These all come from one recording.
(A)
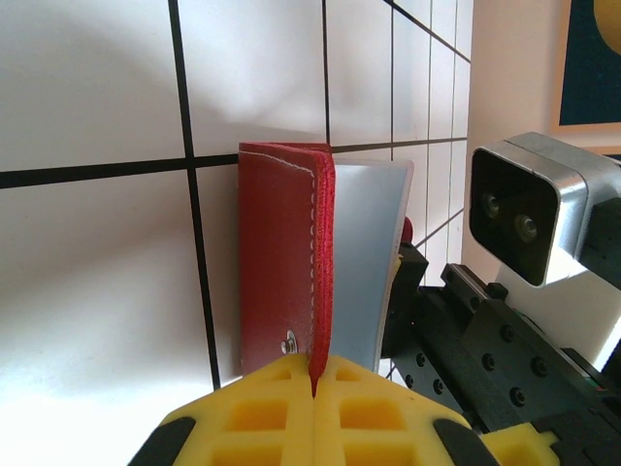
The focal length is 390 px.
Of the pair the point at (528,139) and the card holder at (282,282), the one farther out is the point at (528,139).
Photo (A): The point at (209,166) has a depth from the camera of 14.5 centimetres.
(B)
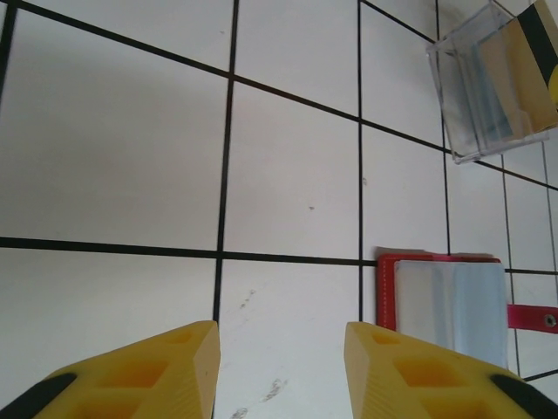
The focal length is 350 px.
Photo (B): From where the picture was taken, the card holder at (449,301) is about 26.1 centimetres away.
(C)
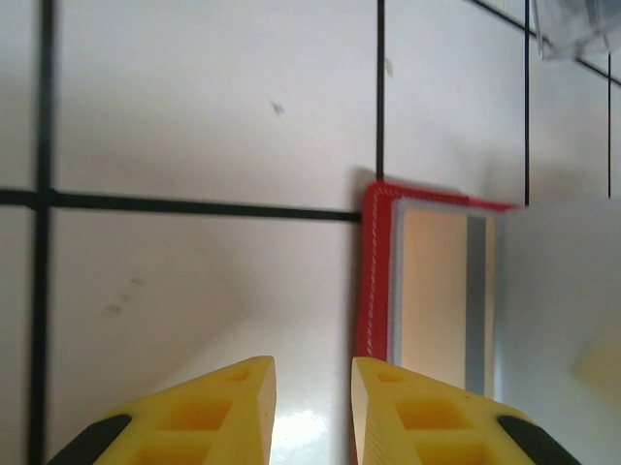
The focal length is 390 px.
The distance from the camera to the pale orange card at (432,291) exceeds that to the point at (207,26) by 3.9 centimetres.
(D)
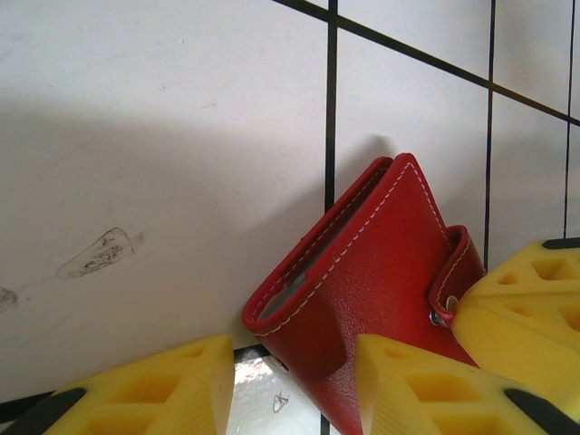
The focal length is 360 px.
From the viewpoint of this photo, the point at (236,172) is 9.5 centimetres away.
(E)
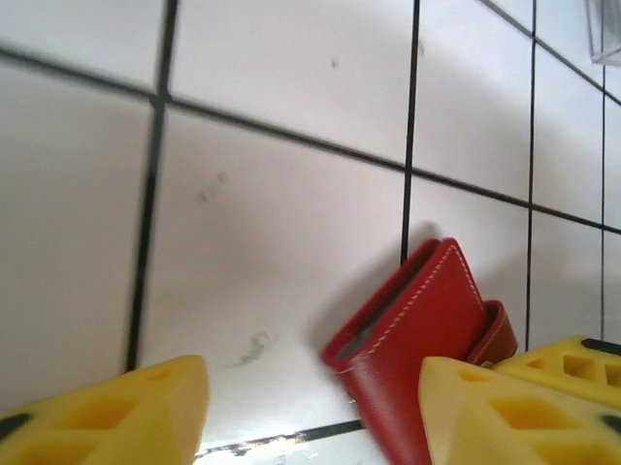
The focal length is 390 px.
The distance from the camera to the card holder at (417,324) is 13.8 centimetres.
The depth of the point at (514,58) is 21.0 centimetres.
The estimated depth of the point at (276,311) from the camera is 12.4 centimetres.
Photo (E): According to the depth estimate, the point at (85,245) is 9.5 centimetres from the camera.
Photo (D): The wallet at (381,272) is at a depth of 10.7 centimetres.
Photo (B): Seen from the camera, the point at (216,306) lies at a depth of 17.3 centimetres.
